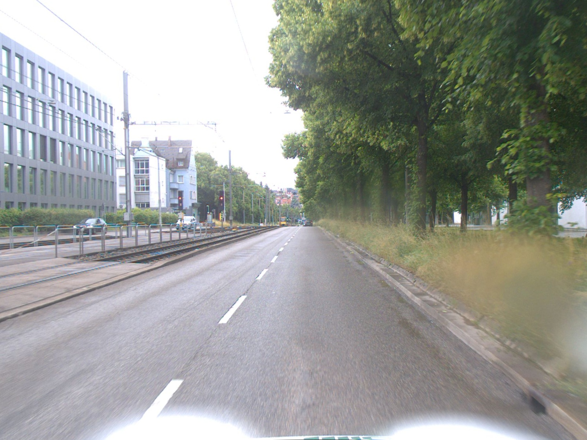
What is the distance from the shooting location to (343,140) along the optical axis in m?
27.1

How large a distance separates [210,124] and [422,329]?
33849 mm

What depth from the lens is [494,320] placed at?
237 inches

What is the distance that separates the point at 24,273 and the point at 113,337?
9.21 m

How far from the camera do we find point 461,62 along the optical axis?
9.19m

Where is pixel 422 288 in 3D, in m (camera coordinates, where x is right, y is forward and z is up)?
(2.48, 11.29, -1.26)

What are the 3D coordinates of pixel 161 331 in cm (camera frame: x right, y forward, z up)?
(-170, 777, -138)

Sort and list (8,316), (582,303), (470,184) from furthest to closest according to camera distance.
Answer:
(470,184), (8,316), (582,303)

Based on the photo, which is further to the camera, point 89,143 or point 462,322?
point 89,143

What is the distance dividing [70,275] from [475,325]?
408 inches

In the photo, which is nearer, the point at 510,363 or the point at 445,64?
the point at 510,363

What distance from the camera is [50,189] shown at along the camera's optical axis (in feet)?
219

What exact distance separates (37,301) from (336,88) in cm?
1315

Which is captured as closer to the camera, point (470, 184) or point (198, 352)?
point (198, 352)

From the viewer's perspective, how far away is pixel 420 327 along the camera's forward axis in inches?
315

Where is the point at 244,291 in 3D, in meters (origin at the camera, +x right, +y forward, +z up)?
(-0.99, 12.10, -1.38)

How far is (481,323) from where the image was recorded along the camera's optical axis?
746cm

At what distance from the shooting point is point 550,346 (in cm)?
555

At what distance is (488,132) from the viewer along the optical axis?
22.9m

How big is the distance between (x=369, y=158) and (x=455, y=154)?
4.25 metres

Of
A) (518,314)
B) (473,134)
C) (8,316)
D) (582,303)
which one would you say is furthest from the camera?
(473,134)

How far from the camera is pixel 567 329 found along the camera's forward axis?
5399 mm

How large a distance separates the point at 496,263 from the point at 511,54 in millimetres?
2845
